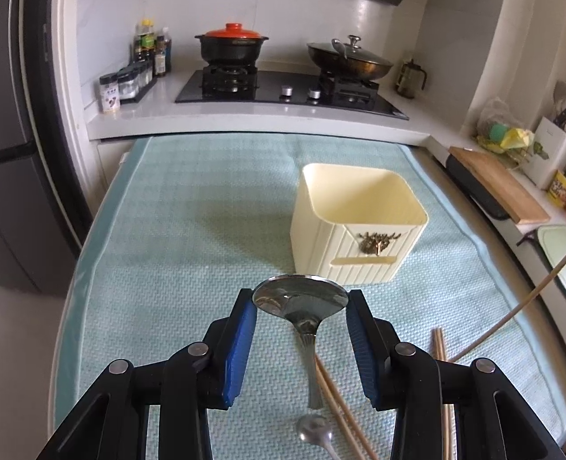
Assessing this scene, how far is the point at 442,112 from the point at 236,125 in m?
0.853

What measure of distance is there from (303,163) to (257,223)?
23.1cm

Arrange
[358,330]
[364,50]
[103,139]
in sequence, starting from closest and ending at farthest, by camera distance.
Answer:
[358,330]
[103,139]
[364,50]

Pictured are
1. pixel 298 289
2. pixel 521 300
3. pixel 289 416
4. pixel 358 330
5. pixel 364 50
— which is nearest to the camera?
pixel 358 330

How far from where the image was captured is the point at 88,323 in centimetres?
28.6

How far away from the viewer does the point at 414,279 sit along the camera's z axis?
410mm

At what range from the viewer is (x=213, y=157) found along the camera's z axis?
0.589 metres

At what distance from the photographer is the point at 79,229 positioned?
0.721 m

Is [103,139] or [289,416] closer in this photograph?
[289,416]

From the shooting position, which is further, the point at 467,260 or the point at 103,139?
the point at 103,139

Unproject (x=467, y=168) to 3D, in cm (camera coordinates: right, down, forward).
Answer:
(48.8, -16.5, 60.0)

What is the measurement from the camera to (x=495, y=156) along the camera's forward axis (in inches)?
28.84

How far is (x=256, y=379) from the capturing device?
0.281 m

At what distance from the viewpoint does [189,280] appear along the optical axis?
0.362m

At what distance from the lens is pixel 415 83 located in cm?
103.0

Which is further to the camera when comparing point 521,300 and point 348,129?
point 348,129

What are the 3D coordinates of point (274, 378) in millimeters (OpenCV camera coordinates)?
(-12, 171, 284)

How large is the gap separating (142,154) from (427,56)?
4.008 ft

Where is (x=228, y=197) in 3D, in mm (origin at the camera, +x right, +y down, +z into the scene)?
(-101, -60, 500)

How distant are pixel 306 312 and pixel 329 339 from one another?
0.790 feet

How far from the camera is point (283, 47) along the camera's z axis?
100.3 cm

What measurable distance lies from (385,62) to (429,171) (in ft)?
1.379

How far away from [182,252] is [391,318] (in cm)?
32.0
